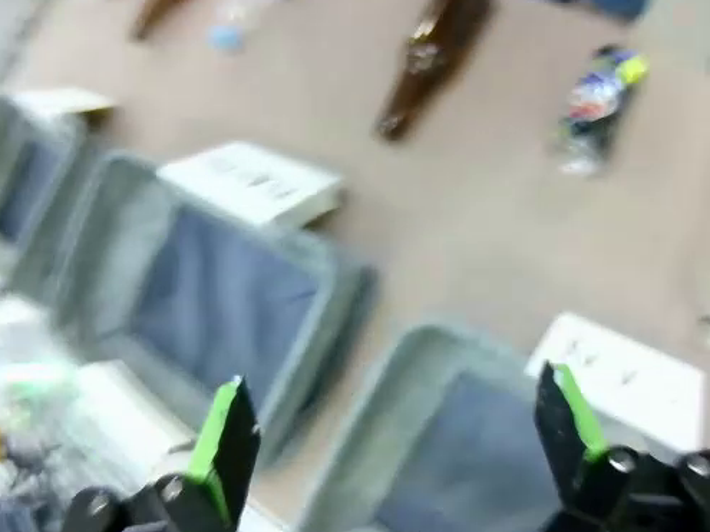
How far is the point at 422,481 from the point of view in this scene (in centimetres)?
38.3

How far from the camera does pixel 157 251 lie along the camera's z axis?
0.502 m

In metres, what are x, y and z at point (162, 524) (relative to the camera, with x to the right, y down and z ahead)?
(-0.038, 0.050, 0.089)

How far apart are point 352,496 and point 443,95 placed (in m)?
0.349

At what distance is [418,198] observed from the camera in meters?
0.437

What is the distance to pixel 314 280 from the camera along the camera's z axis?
447 mm

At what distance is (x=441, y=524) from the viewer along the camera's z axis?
0.372 m

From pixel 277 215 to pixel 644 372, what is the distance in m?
0.283

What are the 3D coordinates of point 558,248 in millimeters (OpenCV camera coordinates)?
(162, -14, 394)

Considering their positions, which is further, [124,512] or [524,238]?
[524,238]

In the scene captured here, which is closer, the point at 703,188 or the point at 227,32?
the point at 703,188

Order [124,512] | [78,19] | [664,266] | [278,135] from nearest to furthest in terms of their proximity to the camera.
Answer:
[124,512] < [664,266] < [278,135] < [78,19]

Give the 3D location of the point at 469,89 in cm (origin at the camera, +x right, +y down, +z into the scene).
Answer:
(10.2, -15.8, 44.3)

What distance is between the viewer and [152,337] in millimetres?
487

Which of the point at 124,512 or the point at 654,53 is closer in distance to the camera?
the point at 124,512

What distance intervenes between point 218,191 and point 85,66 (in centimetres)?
41.1

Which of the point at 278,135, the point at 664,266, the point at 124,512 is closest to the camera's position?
the point at 124,512

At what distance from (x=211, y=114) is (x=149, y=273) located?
6.90 inches

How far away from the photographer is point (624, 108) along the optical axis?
39.7cm

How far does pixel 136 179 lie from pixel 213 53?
0.172m

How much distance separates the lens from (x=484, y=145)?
43.1cm

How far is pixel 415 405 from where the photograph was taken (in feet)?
1.244

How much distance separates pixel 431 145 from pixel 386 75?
0.086 metres
